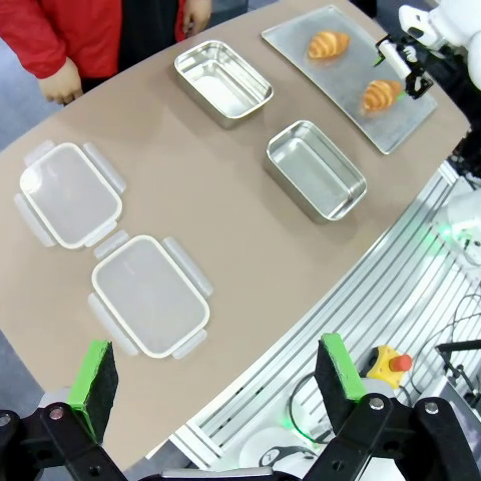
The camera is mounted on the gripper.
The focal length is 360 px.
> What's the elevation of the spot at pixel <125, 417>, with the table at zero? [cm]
0.0
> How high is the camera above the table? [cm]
59.4
